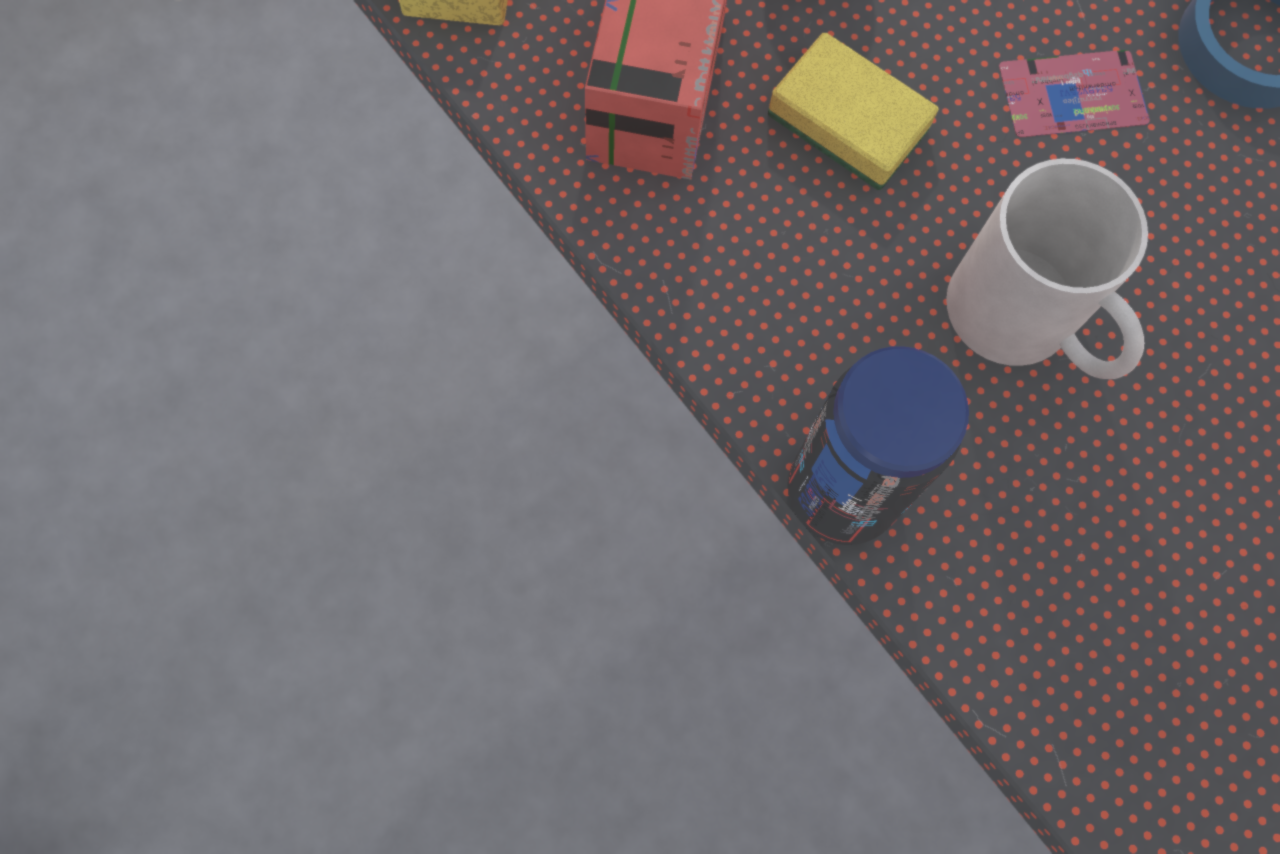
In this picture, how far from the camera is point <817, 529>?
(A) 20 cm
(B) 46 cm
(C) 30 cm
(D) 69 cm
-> (D)
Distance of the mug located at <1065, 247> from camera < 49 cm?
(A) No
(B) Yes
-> (A)
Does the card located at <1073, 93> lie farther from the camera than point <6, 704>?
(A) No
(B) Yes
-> (A)
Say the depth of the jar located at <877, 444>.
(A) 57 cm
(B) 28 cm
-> (A)
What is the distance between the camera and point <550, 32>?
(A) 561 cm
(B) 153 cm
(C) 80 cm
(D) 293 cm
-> (C)
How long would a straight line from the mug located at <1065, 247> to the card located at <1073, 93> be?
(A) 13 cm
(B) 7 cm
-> (A)
